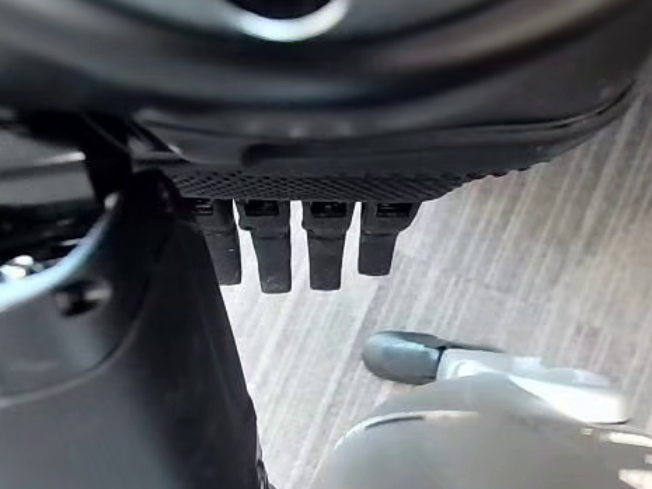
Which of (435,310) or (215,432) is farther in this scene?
(435,310)

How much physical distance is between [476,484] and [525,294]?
54.0 centimetres

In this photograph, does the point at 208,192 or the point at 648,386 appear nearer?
the point at 208,192

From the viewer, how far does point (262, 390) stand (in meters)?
0.59

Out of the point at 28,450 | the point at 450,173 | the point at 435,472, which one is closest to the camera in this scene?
the point at 28,450

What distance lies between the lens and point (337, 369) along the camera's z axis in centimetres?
57.0

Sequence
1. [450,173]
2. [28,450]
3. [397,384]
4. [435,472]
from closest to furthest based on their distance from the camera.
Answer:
[28,450], [450,173], [435,472], [397,384]

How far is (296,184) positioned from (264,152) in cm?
1.8

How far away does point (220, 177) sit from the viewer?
0.08 metres

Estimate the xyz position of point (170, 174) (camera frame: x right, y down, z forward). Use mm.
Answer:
(-26, -12, 71)

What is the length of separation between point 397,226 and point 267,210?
1.78 inches

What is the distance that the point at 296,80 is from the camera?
50mm

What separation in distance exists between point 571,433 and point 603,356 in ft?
1.69

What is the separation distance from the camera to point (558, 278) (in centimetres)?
58.4

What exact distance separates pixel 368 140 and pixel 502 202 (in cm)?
59.5

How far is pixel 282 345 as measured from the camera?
1.929ft

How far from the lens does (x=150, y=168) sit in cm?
6.3

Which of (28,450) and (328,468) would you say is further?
(328,468)

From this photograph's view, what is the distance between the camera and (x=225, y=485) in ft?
0.23

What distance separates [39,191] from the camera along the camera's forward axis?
0.167 feet

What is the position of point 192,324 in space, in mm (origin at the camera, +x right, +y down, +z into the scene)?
(-19, 11, 61)

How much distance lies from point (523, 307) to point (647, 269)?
16.4 centimetres

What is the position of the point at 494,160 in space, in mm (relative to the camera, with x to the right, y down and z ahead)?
(28, -14, 70)
